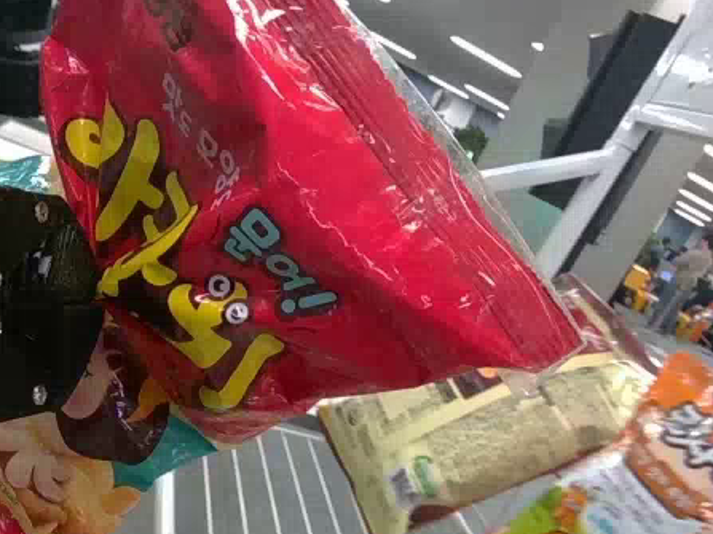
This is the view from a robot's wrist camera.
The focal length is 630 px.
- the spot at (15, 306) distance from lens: 131 millimeters.
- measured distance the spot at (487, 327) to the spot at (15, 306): 105 millimeters.
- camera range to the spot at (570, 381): 466 millimeters.
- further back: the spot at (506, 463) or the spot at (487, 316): The spot at (506, 463).
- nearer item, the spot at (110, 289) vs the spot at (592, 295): The spot at (110, 289).
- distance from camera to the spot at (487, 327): 147 millimeters.
